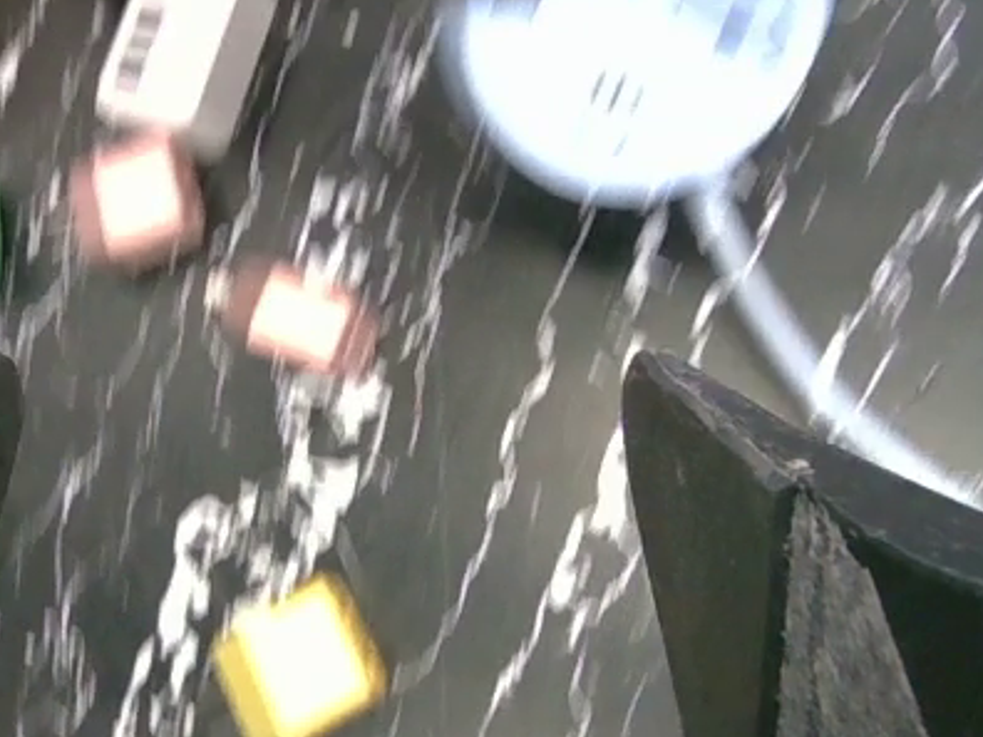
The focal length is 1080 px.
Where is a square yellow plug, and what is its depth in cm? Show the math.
Position in the image: (301, 668)
Endpoints: (229, 702), (365, 635)
Size in the image = sqrt((365 - 229)^2 + (702 - 635)^2) = 152 px
Real size: about 4.9 cm
Distance from the camera = focal length * real size / size in the image = 1080 * 4.9 / 152 = 34.8 cm
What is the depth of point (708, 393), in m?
0.123
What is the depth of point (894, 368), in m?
0.344
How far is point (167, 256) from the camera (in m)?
0.436
